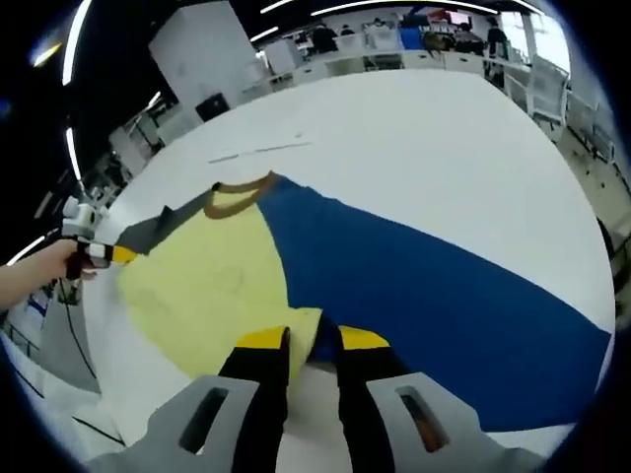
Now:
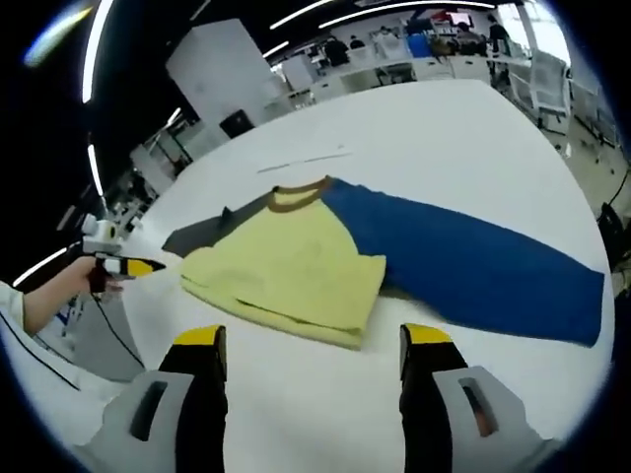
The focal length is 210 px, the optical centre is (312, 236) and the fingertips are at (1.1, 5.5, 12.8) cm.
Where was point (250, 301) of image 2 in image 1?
[168, 330]
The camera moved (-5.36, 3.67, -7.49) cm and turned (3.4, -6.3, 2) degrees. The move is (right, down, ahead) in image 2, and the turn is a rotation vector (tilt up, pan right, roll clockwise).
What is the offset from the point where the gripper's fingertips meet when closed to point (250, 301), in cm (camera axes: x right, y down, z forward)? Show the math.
Match in image 1: (168, 330)
Lens distortion: too large to triangulate
Depth by eye ~ 24.8 cm
Right of the camera ~ -7.8 cm
Down from the camera ~ 8.2 cm
From the fingertips = (right, down, depth) - fingertips = (-7.8, 8.2, 24.8) - (1.1, 5.5, 12.8) = (-8.9, 2.7, 12.0) cm
Would the fingertips close on that exact spot? no
